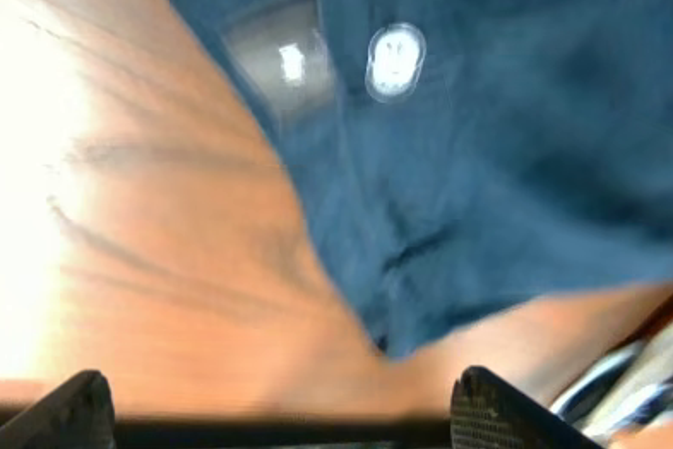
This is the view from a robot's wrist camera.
<question>Distance from the end of the fingers to the blue cloth at x=596, y=149, please.</question>
<answer>Approximately 0.229 m.</answer>
